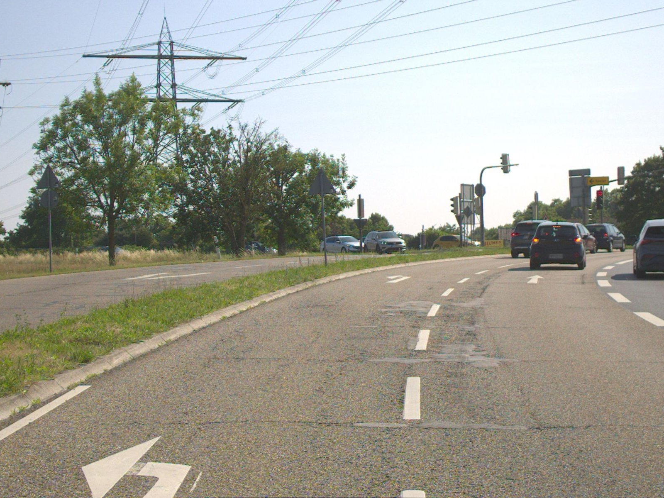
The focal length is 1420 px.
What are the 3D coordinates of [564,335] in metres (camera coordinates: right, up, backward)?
(3.10, -1.15, -19.09)

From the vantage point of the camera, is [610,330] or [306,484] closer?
[306,484]

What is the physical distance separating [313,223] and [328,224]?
1772 mm

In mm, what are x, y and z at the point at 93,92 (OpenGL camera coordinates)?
(-8838, 5774, -52515)

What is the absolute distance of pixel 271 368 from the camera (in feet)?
48.8

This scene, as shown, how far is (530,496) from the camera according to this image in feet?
26.4

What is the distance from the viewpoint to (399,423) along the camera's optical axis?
10.9m

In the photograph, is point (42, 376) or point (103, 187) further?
point (103, 187)

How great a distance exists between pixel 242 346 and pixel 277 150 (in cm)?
4655

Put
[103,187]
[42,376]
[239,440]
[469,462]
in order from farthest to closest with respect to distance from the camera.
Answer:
[103,187], [42,376], [239,440], [469,462]

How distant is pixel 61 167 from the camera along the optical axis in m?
44.3

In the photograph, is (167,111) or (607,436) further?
(167,111)

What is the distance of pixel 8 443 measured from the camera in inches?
387

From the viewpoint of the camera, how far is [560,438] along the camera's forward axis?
10.3 meters

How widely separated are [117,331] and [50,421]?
6237mm

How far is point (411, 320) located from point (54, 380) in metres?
10.1

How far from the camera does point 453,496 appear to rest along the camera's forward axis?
800 cm

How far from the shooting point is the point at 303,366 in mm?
15080

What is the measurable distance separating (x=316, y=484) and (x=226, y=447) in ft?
4.89

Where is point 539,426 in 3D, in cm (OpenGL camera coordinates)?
(156, -133, -1075)

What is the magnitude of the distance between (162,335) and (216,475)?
29.6 feet

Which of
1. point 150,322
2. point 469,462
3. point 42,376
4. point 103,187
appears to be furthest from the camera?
point 103,187

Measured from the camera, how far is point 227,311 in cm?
2215
